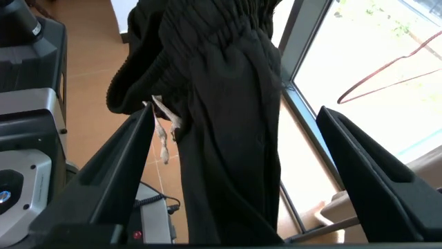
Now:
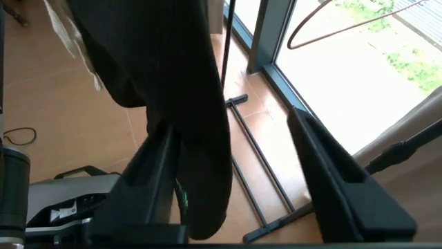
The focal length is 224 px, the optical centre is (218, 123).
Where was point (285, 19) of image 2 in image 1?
[309, 41]
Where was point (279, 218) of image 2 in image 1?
[289, 237]
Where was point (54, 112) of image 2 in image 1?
[78, 113]
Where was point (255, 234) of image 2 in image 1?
out of view
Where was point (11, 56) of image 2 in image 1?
hidden
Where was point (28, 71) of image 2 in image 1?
hidden
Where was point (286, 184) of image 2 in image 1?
[298, 203]
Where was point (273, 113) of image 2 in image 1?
[289, 131]
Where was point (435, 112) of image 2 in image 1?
out of view
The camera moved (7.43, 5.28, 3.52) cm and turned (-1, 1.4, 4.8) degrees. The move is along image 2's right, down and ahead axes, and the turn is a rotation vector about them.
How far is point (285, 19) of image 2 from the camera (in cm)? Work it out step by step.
Match in image 1: (309, 41)
Lens distortion: small
Without the rotation = (309, 41) rotated by (1, -1.4, -4.8) degrees = (296, 30)
Parallax in x = 296 - 285 = 11 px
Pixels from centre = 296 - 218 = 78 px
Depth = (focal length · move right - pixels from centre · move ahead) / parallax = (224 · 7.43 - 78 · 3.52) / 11 = (1664.32 - 274.56) / 11 = 1389.76 / 11 = 126.3 cm
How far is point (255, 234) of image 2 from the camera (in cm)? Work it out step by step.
Match in image 1: out of view, so can't triangulate
Depth by eye ≈ 101.7 cm
